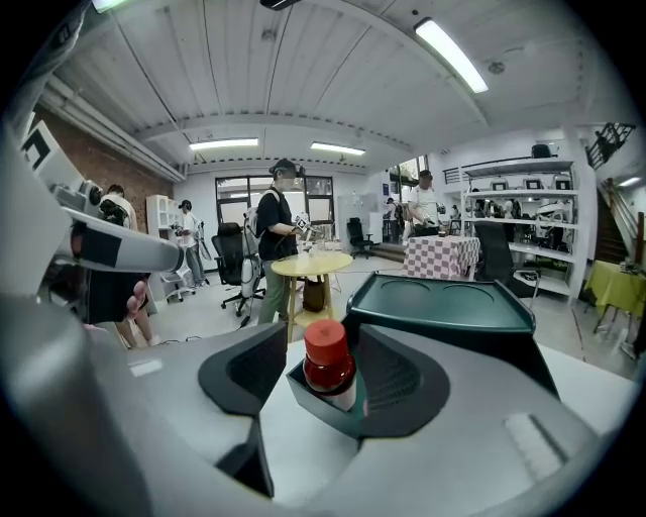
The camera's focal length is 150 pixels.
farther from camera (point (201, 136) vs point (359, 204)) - point (359, 204)
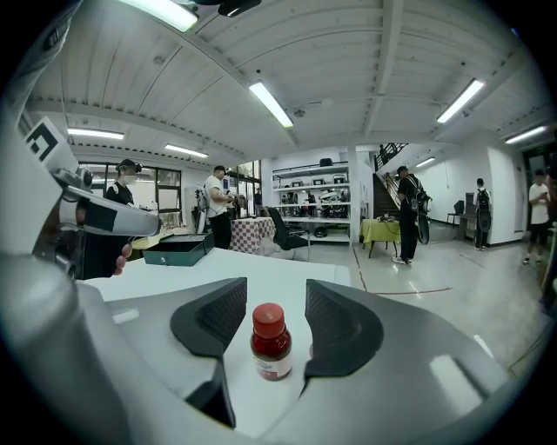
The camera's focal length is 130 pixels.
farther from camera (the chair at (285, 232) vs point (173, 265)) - the chair at (285, 232)
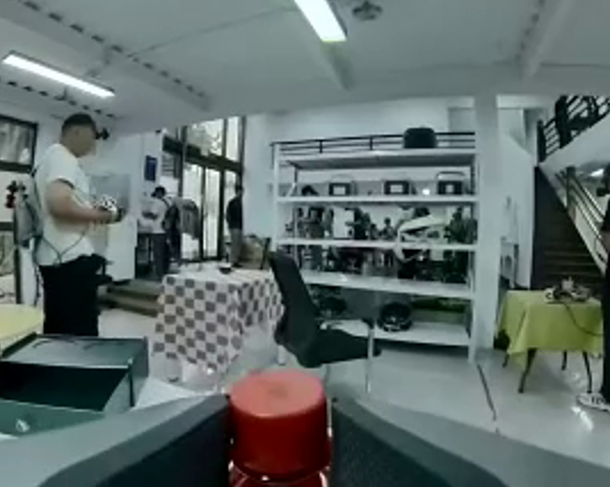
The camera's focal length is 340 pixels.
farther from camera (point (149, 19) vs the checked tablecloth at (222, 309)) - point (149, 19)
